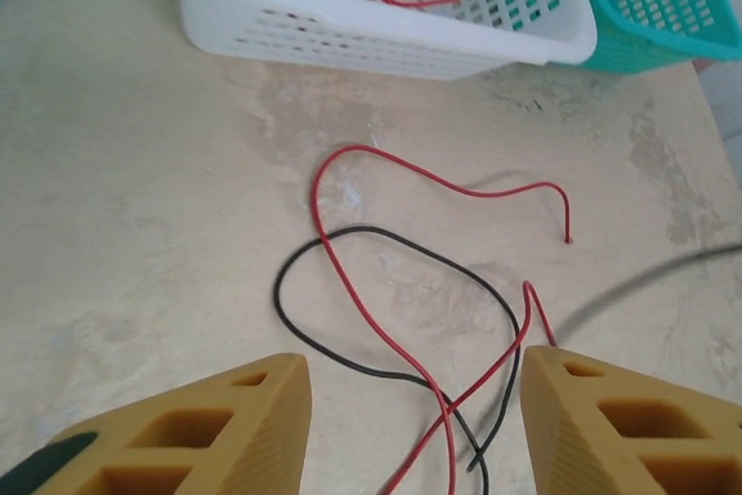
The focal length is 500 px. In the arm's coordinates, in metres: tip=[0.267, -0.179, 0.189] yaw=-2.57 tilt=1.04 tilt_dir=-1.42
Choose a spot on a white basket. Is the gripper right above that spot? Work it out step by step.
White basket: pixel (304, 16)
Spot straight below the gripper: (189, 401)
Offset right in the picture ~ -0.007 m (measured parallel to the ground, though from here the point appears right of the landing spot)
Offset up in the picture ~ 0.135 m
Picture right, in the arm's axes = (cos(yaw), sin(yaw)) = (cos(-2.57), sin(-2.57)) = (-0.841, -0.541)
Picture up, in the arm's axes = (-sin(yaw), cos(yaw)) = (0.541, -0.841)
Move = offset right * picture right + offset up * picture up = -0.007 * (-0.841, -0.541) + 0.135 * (0.541, -0.841) = (0.079, -0.110) m
Target = tip + move = (0.267, -0.179) + (0.079, -0.110) = (0.346, -0.289) m
Length of the move = sqrt(0.079**2 + (-0.110)**2) = 0.135 m
Lined up (within 0.02 m)? 0.135 >= 0.02, so no
